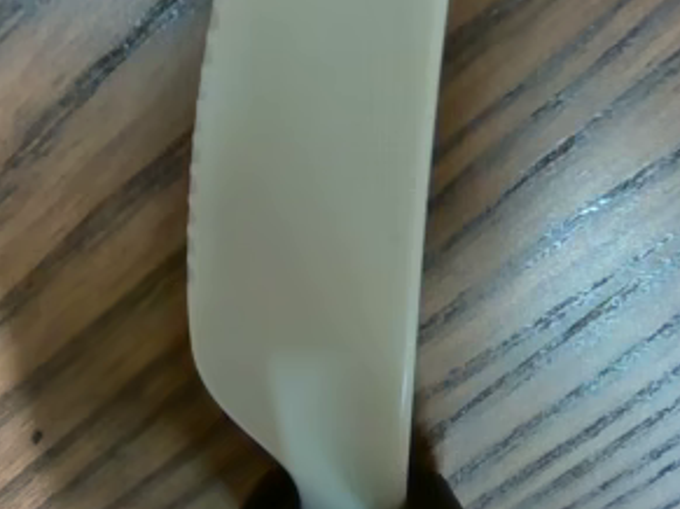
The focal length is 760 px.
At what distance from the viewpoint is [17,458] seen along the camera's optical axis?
9.2cm

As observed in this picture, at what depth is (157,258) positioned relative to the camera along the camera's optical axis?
0.078 m

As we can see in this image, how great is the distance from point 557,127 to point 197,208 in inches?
1.39

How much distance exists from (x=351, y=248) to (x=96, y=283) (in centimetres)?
2.7

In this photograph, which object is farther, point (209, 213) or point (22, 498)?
point (22, 498)

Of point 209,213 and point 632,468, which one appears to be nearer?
point 209,213

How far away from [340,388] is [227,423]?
0.59 inches

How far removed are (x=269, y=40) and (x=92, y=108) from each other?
0.059 feet

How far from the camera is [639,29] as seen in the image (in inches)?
2.63

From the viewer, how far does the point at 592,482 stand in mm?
95

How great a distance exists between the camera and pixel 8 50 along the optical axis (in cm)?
6.7

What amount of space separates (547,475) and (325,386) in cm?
3.2

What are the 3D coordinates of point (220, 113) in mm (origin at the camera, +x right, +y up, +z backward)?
(-11, 13, -69)

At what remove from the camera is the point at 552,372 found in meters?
0.086

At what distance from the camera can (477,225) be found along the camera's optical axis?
0.077m

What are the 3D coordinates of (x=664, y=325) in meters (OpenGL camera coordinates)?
(0.036, -0.008, -0.083)

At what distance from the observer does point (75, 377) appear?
8.6cm

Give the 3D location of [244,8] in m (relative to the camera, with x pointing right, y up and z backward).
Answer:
(-0.008, 0.021, -0.065)

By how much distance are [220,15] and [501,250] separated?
0.036 m

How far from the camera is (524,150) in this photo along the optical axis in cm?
7.3
